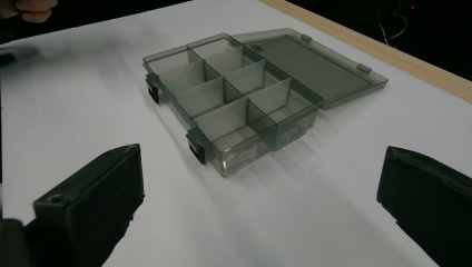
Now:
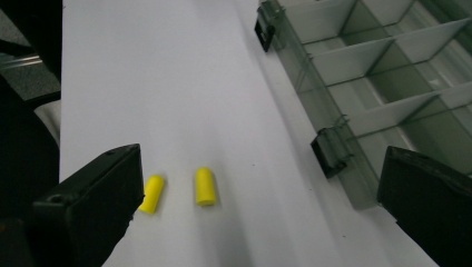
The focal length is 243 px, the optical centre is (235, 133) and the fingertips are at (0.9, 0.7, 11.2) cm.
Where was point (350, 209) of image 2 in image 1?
[220, 179]
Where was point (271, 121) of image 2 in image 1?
[164, 143]
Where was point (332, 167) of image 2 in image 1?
[197, 153]
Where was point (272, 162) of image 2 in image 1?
[167, 166]
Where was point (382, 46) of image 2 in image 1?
[221, 83]
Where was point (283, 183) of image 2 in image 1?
[175, 175]
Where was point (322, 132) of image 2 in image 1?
[187, 134]
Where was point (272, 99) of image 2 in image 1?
[165, 130]
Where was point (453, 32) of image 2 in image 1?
[263, 67]
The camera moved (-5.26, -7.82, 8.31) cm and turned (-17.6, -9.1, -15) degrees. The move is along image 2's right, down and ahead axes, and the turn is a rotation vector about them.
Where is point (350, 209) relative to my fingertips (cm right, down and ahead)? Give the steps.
Same point in image 1: (220, 179)
Lens distortion: small
Without the rotation = (220, 179) rotated by (17.6, 9.1, 15) degrees = (257, 104)
Parallax in y = 104 - 209 = -105 px
Pixels from centre = 104 - 133 = -29 px
Depth = (focal length * move down - pixels from centre * move ahead) / parallax = (243 * (-7.82) - (-29) * 8.31) / (-105) = (-1900.26 - (-240.99)) / (-105) = -1659.27 / (-105) = 15.8 cm
Right of the camera = (x - centre x) * depth / focal length = (350 - 235) * 15.8 / 243 = 7.5 cm
Down from the camera = (y - centre y) * depth / focal length = (209 - 133) * 15.8 / 243 = 4.9 cm
From the fingertips = (right, down, depth) - fingertips = (7.5, 4.9, 15.8) - (0.9, 0.7, 11.2) = (6.6, 4.2, 4.6) cm
Between the fingers? no
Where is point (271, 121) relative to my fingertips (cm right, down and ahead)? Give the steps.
Same point in image 1: (164, 143)
Lens distortion: small
Without the rotation = (164, 143) rotated by (17.6, 9.1, 15) degrees = (212, 54)
Parallax in y = 54 - 121 = -67 px
Pixels from centre = 54 - 133 = -79 px
Depth = (focal length * move down - pixels from centre * move ahead) / parallax = (243 * (-7.82) - (-79) * 8.31) / (-67) = (-1900.26 - (-656.49)) / (-67) = -1243.77 / (-67) = 18.6 cm
Right of the camera = (x - centre x) * depth / focal length = (271 - 235) * 18.6 / 243 = 2.8 cm
Down from the camera = (y - centre y) * depth / focal length = (121 - 133) * 18.6 / 243 = -0.9 cm
From the fingertips = (right, down, depth) - fingertips = (2.8, -0.9, 18.6) - (0.9, 0.7, 11.2) = (1.9, -1.6, 7.4) cm
Between the fingers? no
